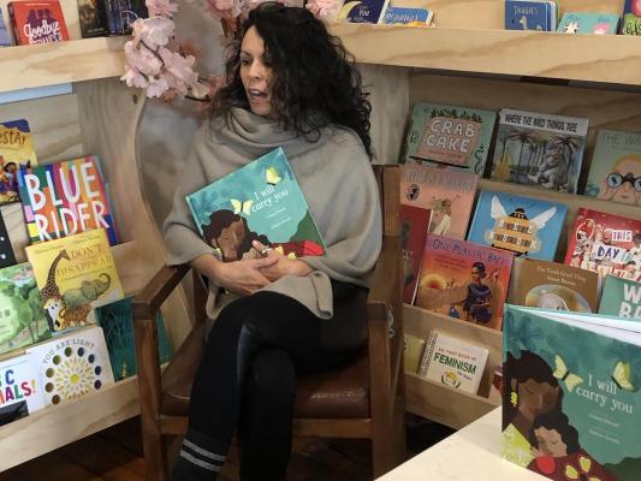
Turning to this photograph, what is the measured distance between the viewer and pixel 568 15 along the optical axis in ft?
6.54

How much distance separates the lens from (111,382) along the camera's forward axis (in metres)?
2.34

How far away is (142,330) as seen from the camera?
191 centimetres

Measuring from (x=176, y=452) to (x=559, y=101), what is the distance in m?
1.40

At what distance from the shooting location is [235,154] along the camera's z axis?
2.20 meters

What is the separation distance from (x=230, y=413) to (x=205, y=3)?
49.2 inches

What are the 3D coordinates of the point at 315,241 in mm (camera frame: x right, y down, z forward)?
(-12, 1, 2133)

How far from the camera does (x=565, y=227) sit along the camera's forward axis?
2.20 m

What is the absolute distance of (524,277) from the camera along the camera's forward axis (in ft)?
7.24

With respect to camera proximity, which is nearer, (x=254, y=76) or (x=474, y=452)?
(x=474, y=452)

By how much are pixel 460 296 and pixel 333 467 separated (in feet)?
1.99

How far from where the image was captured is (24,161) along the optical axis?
7.58 ft

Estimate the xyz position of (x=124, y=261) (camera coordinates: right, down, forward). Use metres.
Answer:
(-0.56, 0.06, 2.46)

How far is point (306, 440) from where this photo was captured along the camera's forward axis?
2.59m

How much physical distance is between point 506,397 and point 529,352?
0.31ft

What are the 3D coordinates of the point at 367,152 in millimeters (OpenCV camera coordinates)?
(124, -233, 2286)

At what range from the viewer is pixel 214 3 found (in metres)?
2.30

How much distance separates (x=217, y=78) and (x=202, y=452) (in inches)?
42.7

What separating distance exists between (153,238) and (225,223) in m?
0.38

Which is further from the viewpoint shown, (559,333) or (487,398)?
(487,398)

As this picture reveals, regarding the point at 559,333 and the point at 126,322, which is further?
the point at 126,322
